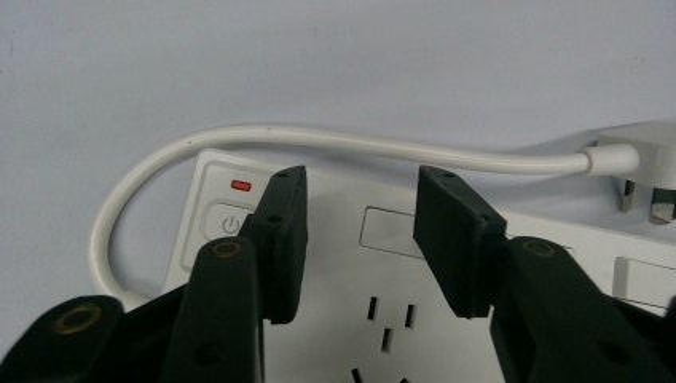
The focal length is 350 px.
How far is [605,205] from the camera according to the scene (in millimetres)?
147

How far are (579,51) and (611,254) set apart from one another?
0.094 m

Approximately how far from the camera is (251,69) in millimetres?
152

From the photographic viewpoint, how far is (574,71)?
15.5cm

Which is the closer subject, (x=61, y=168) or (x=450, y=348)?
(x=450, y=348)

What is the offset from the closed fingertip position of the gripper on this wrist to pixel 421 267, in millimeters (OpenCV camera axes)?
(18, 23, 5)

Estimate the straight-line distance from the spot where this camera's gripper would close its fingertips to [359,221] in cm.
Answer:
1.1

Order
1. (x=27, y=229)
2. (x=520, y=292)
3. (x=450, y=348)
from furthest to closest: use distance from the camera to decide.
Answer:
(x=27, y=229) > (x=450, y=348) > (x=520, y=292)

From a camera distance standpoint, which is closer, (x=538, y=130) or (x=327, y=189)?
(x=327, y=189)

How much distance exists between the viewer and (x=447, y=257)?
85 mm

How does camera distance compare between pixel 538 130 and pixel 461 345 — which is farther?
pixel 538 130

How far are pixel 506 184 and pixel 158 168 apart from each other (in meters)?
0.146

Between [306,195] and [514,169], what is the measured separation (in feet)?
0.251

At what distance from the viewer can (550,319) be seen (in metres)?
0.053

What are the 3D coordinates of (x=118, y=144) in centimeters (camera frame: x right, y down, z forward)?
(-9.3, -2.0, 14.6)

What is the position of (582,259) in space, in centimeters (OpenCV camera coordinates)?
(8.4, 2.3, 11.8)

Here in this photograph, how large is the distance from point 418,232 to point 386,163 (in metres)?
0.044

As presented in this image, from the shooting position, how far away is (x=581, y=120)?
0.497ft

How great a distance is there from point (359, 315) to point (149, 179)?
101 millimetres

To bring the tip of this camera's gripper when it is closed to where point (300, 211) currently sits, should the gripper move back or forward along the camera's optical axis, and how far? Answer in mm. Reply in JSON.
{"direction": "back", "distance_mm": 20}

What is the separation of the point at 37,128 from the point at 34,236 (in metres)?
0.046

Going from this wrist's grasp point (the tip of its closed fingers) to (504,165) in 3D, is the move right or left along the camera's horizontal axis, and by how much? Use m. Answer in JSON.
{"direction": "right", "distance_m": 0.051}

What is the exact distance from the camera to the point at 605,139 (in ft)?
0.457

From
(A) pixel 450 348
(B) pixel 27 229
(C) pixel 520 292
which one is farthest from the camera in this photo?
(B) pixel 27 229

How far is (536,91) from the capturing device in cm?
15.3

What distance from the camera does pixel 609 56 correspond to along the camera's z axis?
0.156 meters

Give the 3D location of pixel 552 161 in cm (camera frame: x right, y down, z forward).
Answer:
(7.9, -1.1, 12.7)
